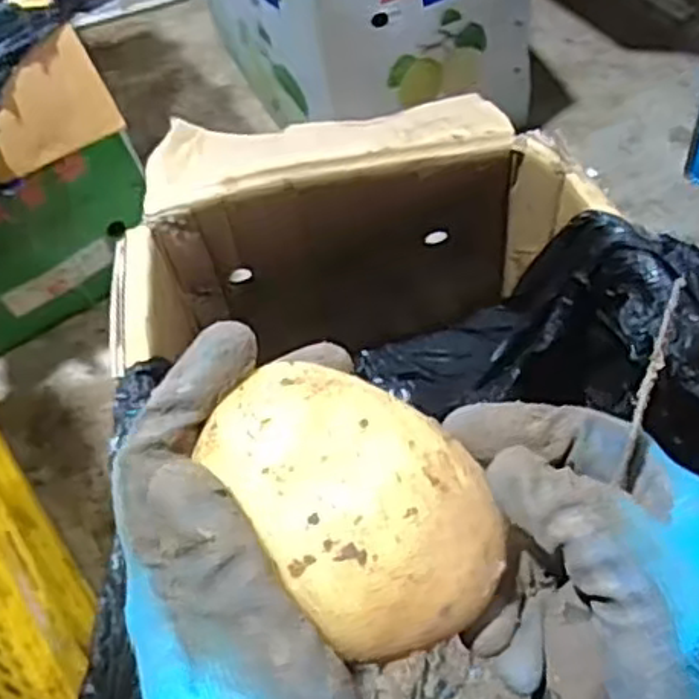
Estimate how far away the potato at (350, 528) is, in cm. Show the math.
Endpoints: (263, 365), (458, 635)
Actual size ~ 10.6 cm
Size in the image = sqrt((458 - 263)**2 + (635 - 365)**2) = 333 px
Focal length ~ 860 px
Depth = focal length * actual size / size in the image = 860 * 10.6 / 333 = 27.4 cm
